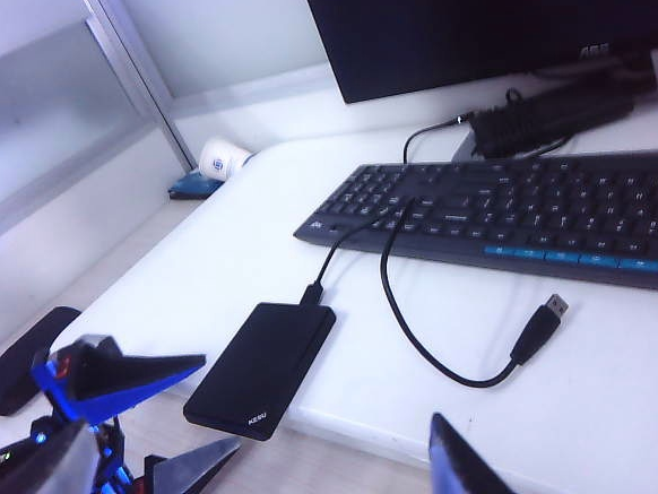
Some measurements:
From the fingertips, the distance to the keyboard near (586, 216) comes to 36 centimeters.
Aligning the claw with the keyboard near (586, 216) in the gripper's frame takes 20 centimeters to the right and 11 centimeters down.
